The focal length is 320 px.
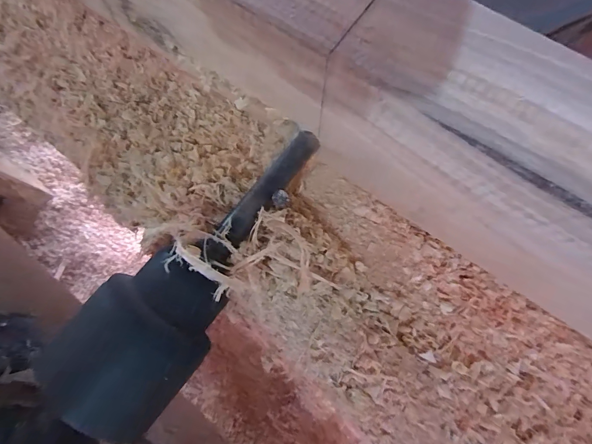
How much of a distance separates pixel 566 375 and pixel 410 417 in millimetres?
93

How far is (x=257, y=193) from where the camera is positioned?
18.2 centimetres

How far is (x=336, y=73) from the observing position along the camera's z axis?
0.423 ft

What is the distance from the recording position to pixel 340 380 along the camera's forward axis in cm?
17.7

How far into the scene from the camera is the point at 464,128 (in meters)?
0.117

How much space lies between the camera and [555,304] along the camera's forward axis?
0.182 m

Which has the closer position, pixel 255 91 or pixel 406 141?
pixel 406 141

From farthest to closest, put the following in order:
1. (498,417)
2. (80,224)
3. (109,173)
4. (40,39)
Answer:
(80,224) → (40,39) → (109,173) → (498,417)

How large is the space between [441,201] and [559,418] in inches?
5.42

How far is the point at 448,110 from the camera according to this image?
118mm

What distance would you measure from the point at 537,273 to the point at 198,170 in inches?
7.57

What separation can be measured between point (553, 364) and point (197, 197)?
0.730ft

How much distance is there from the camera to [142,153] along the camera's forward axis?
0.216m

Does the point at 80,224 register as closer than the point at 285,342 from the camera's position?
No

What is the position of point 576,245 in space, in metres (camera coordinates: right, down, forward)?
(0.106, 0.009, 0.126)

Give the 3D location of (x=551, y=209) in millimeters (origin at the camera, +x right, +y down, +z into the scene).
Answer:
(90, -4, 118)

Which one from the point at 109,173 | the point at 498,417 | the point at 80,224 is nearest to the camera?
the point at 498,417

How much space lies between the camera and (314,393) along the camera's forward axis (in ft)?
1.900

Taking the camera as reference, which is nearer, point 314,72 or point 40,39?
point 314,72

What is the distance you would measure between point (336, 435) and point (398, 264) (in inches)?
19.95

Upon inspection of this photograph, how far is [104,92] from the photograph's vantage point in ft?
0.784

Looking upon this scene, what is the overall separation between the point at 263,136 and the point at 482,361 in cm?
19.3

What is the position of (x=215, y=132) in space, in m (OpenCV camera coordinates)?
(-0.057, -0.063, 0.225)
